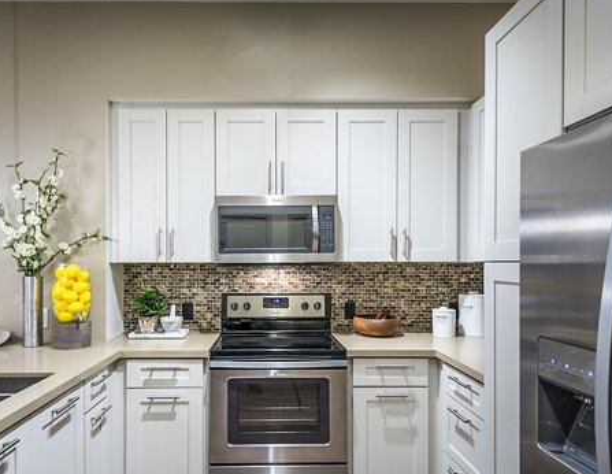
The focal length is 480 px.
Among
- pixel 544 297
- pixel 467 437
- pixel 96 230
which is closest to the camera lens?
pixel 544 297

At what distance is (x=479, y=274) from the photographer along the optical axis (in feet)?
10.6

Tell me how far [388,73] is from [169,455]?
249 cm

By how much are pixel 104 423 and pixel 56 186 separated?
1348 mm

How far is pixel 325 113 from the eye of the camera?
114 inches

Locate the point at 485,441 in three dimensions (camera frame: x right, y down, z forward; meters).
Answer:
(0.71, 0.81, 1.92)

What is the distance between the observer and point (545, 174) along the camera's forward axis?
1.34 m

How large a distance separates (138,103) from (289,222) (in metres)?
1.15

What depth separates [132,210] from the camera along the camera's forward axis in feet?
9.18

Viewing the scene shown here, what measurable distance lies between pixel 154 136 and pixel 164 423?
5.36 ft

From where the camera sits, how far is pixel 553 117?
1.54 m

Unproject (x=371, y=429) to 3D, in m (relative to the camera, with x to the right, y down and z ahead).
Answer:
(0.35, 1.03, 2.54)

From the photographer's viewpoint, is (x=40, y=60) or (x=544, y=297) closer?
(x=544, y=297)

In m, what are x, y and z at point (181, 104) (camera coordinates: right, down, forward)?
(-0.74, -0.78, 2.86)

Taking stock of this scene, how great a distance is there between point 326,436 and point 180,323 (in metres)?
1.10

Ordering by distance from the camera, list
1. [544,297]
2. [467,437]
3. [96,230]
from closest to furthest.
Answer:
[544,297], [467,437], [96,230]

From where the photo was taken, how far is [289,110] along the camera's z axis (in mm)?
2876

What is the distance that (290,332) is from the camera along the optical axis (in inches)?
118

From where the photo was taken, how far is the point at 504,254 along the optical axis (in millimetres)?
1796

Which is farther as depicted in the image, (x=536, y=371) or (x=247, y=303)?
(x=247, y=303)

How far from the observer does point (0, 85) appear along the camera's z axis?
2726mm

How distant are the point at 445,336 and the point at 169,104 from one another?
7.07 ft
